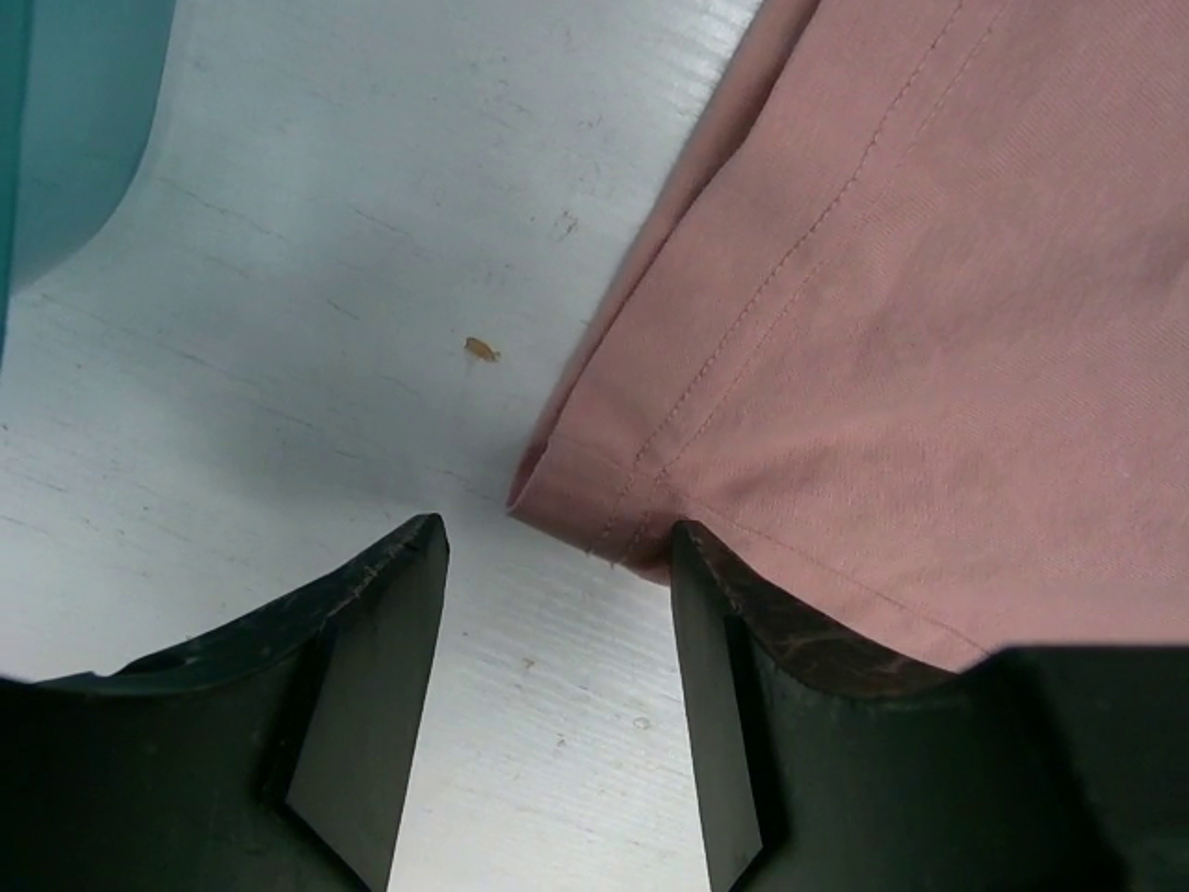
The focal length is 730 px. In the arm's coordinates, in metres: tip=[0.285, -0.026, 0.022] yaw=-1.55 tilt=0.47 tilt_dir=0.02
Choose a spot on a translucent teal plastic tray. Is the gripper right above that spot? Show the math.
Translucent teal plastic tray: at (80, 60)
Going straight down, the gripper lands at: (555, 513)
Offset right in the picture ≈ -0.075 m
Offset up in the picture ≈ 0.087 m
Picture right, in the arm's axes = (cos(yaw), sin(yaw)) = (cos(-1.55), sin(-1.55)) = (0.021, -1.000)
Picture up, in the arm's axes = (-sin(yaw), cos(yaw)) = (1.000, 0.021)
Move = offset right × picture right + offset up × picture up = -0.075 × (0.021, -1.000) + 0.087 × (1.000, 0.021) = (0.085, 0.077) m
Target = tip + move = (0.285, -0.026) + (0.085, 0.077) = (0.370, 0.051) m
Length of the move = √(0.085² + 0.077²) = 0.115 m
Lined up (within 0.02 m)? 0.115 ≥ 0.02, so no
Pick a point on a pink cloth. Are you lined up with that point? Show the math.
Pink cloth: at (885, 352)
Going straight down, the gripper lands at: (555, 513)
Offset right in the picture ≈ 0.065 m
Offset up in the picture ≈ 0.037 m
Picture right, in the arm's axes = (cos(yaw), sin(yaw)) = (cos(-1.55), sin(-1.55)) = (0.021, -1.000)
Picture up, in the arm's axes = (-sin(yaw), cos(yaw)) = (1.000, 0.021)
Move = offset right × picture right + offset up × picture up = 0.065 × (0.021, -1.000) + 0.037 × (1.000, 0.021) = (0.038, -0.064) m
Target = tip + move = (0.285, -0.026) + (0.038, -0.064) = (0.323, -0.090) m
Length of the move = √(0.038² + (-0.064)²) = 0.074 m
Lined up (within 0.02 m)? 0.074 ≥ 0.02, so no
